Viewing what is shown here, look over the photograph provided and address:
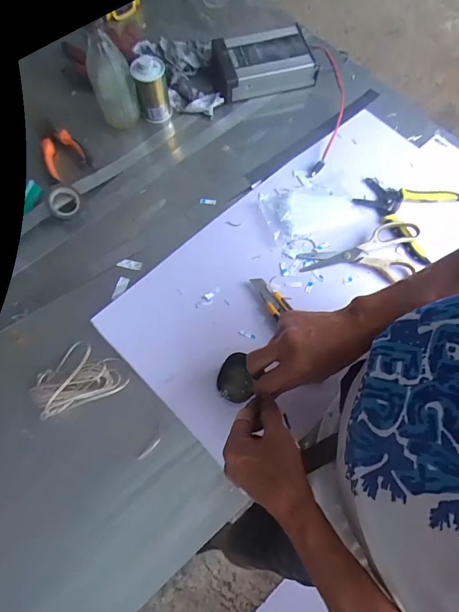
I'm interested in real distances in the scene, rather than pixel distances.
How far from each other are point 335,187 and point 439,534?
519mm

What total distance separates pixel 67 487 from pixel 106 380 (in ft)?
0.474

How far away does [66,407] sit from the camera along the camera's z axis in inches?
19.21

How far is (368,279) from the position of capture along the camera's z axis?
1.829 feet

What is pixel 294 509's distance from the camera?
1.067 feet

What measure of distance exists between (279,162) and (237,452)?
54.5 cm

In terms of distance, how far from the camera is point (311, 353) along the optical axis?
37.2cm

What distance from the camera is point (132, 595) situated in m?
0.433

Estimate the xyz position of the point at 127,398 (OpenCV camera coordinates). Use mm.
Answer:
(-139, 127, 500)

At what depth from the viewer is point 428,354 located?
0.981 feet

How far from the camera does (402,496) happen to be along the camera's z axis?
0.266 metres

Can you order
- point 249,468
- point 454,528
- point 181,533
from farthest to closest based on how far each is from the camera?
point 181,533
point 249,468
point 454,528

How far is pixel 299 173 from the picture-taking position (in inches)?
24.77

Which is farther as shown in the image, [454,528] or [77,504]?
[77,504]

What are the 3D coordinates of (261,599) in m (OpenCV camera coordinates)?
(0.093, 0.854, 1.065)

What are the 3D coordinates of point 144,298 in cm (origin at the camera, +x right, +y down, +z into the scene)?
(-12.5, -1.1, 54.1)

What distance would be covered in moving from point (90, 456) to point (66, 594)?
15.4 centimetres

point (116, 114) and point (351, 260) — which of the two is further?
point (116, 114)

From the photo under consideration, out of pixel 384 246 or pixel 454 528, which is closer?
pixel 454 528

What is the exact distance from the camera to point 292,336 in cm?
37.1

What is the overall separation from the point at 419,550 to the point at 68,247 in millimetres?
547

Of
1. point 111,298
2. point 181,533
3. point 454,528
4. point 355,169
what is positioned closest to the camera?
point 454,528

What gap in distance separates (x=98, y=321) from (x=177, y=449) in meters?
0.211
